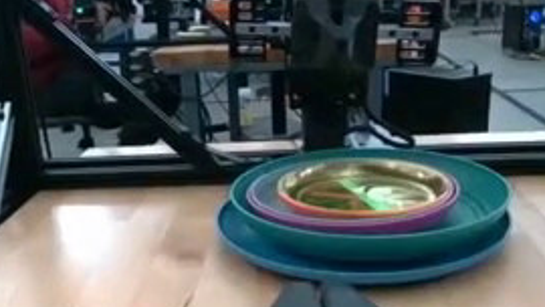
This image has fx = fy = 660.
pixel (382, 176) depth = 65.3 centimeters.
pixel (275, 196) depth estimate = 61.2 centimeters.
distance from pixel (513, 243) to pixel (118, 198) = 41.7 centimeters.
